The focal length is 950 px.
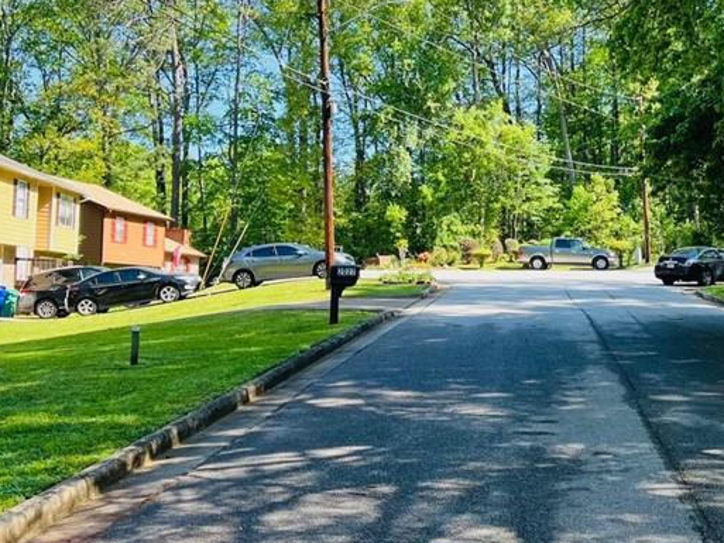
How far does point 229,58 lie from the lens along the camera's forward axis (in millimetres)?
56435

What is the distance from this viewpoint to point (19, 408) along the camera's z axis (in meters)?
10.0

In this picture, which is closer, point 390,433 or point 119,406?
point 390,433

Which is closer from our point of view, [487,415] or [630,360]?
[487,415]

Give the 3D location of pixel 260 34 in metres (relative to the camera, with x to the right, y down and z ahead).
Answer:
(-5.69, -13.51, 54.32)

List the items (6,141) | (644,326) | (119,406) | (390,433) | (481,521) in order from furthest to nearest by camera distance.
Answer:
(6,141), (644,326), (119,406), (390,433), (481,521)

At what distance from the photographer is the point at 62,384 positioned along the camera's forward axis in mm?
11702

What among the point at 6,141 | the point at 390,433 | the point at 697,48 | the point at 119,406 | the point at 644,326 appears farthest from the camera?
the point at 6,141

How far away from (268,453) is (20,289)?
98.7 feet

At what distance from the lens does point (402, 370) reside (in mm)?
11892

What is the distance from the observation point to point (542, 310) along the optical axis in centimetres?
2025

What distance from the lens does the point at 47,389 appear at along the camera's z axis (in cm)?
1128

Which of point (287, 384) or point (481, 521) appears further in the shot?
point (287, 384)

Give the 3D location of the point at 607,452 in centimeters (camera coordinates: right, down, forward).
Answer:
(183, 135, 698)

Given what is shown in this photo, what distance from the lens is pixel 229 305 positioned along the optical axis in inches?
994

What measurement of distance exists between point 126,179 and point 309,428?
5015 centimetres

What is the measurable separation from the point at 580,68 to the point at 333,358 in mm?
49793

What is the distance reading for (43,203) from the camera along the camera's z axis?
4313 cm

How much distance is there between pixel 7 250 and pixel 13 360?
86.0ft

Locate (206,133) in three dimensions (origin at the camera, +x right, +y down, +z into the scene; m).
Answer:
(-9.21, -8.42, 58.64)

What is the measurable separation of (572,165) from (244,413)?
50.8 meters

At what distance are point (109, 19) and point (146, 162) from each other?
29.1 feet

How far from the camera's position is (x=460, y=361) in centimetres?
1238
